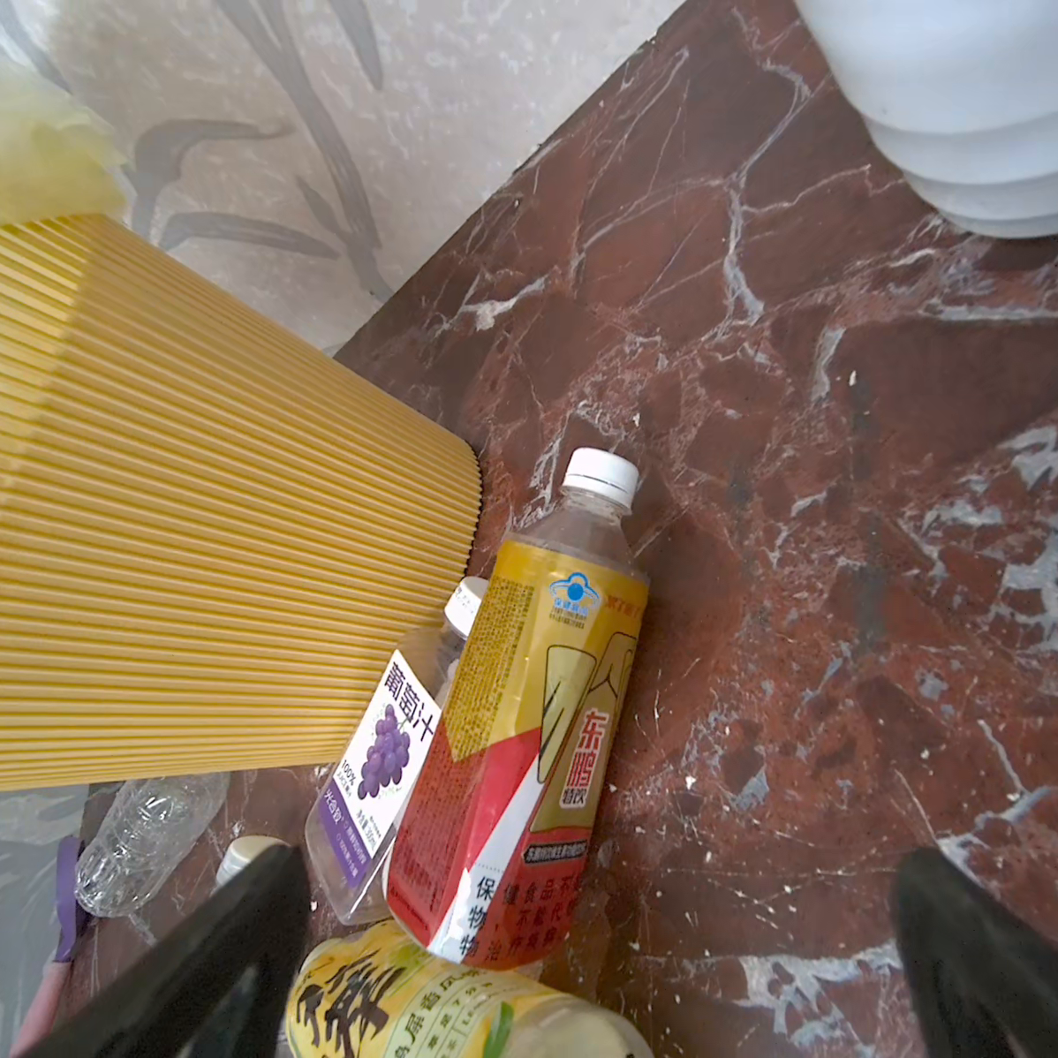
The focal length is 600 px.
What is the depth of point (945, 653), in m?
0.19
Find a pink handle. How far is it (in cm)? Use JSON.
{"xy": [39, 1019], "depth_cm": 54.5}
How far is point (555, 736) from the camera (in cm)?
21.6
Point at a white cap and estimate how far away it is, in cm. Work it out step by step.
Pixel: (598, 471)
Edge pixels: (569, 463), (636, 487)
Size in pixels = √((636 − 569)² + (487 − 463)²) = 71 px
Physical size ≈ 3.0 cm
Depth = focal length × physical size ÷ size in pixels = 600 × 3.0 ÷ 71 = 25.4 cm
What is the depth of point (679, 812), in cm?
23.3
